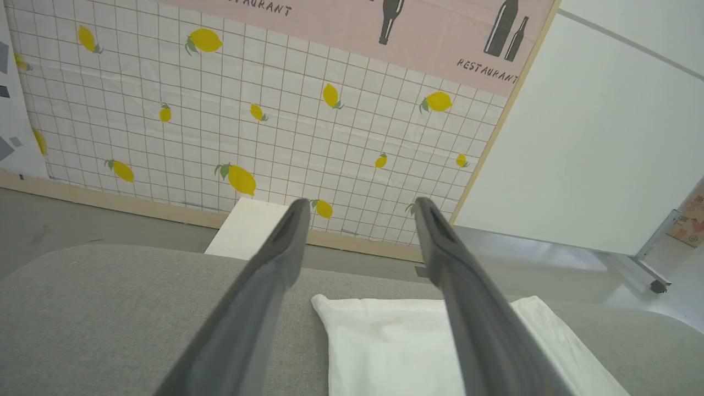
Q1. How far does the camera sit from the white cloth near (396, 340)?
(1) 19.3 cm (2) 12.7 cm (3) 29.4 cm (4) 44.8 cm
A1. (3) 29.4 cm

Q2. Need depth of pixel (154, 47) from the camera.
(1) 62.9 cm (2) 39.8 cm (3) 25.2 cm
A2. (1) 62.9 cm

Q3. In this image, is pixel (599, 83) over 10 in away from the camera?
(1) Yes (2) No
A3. (1) Yes

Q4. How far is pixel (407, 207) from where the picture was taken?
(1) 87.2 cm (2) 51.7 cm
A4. (1) 87.2 cm

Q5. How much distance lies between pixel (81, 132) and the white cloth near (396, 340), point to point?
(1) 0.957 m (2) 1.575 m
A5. (1) 0.957 m

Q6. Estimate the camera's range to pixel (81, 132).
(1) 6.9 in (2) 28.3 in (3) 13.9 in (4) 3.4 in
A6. (2) 28.3 in

